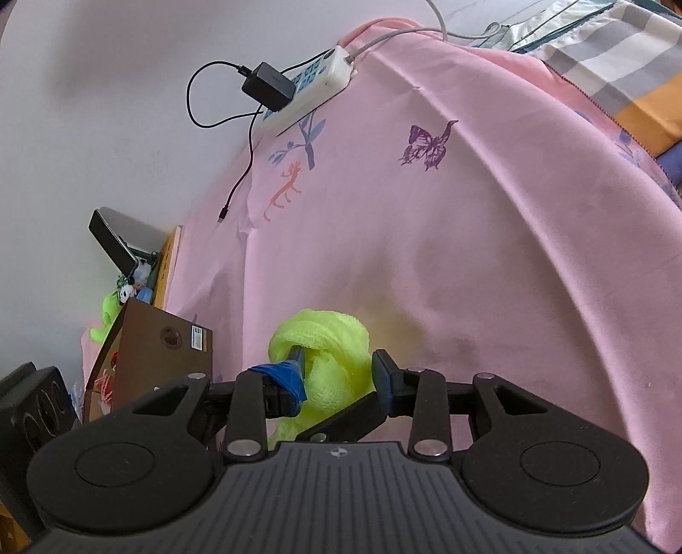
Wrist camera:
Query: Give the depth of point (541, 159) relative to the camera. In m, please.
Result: 0.150 m.
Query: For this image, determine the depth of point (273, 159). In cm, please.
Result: 41.2 cm.
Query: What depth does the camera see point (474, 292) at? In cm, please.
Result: 15.6 cm.
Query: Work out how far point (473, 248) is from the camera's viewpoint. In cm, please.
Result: 16.5 cm.
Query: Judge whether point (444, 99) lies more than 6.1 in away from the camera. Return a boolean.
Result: True
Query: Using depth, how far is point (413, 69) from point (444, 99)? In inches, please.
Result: 3.2 in.
